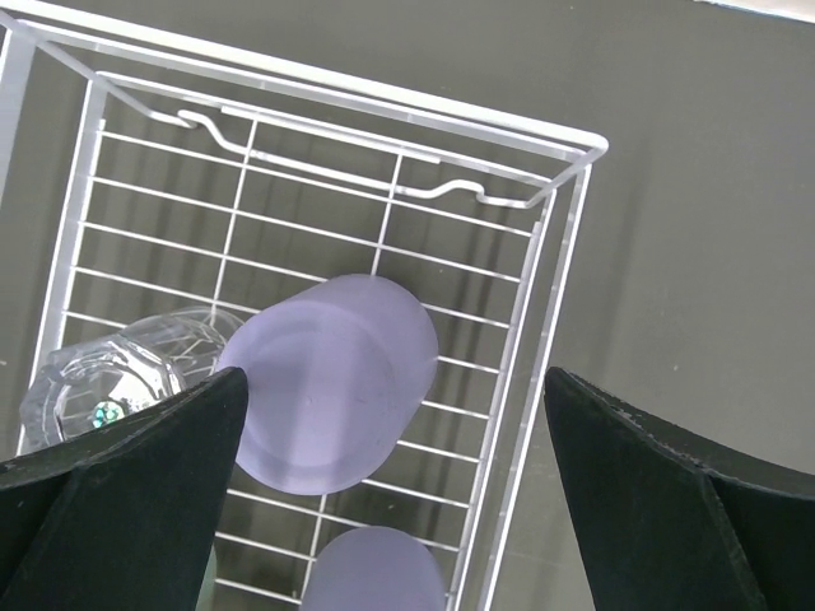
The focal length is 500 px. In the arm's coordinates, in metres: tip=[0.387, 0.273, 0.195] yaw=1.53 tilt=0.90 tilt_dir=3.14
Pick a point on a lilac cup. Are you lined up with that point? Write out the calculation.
Lilac cup: pixel (338, 359)
Going straight down, the gripper lands at: (395, 376)
Gap right in the image ≈ -0.017 m
Gap up in the image ≈ 0.005 m
Image right, in the arm's axes = (cos(yaw), sin(yaw)) = (cos(1.53), sin(1.53)) = (0.041, 0.999)
Image up, in the arm's axes = (-sin(yaw), cos(yaw)) = (-0.999, 0.041)
Move = gap right * image right + gap up * image up = -0.017 * (0.041, 0.999) + 0.005 * (-0.999, 0.041) = (-0.006, -0.017) m
New position = tip + move = (0.387, 0.273) + (-0.006, -0.017) = (0.381, 0.256) m
Distance to move = sqrt((-0.006)^2 + (-0.017)^2) = 0.018 m
Lined up (within 0.02 m)? 0.018 < 0.02, so yes
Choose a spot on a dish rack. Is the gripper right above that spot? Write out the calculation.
Dish rack: pixel (238, 177)
Going straight down, the gripper lands at: (395, 376)
Gap right in the image ≈ -0.113 m
Gap up in the image ≈ 0.110 m
Image right, in the arm's axes = (cos(yaw), sin(yaw)) = (cos(1.53), sin(1.53)) = (0.041, 0.999)
Image up, in the arm's axes = (-sin(yaw), cos(yaw)) = (-0.999, 0.041)
Move = gap right * image right + gap up * image up = -0.113 * (0.041, 0.999) + 0.110 * (-0.999, 0.041) = (-0.115, -0.108) m
New position = tip + move = (0.387, 0.273) + (-0.115, -0.108) = (0.272, 0.165) m
Distance to move = sqrt((-0.115)^2 + (-0.108)^2) = 0.158 m
Lined up (within 0.02 m)? 0.158 >= 0.02, so no
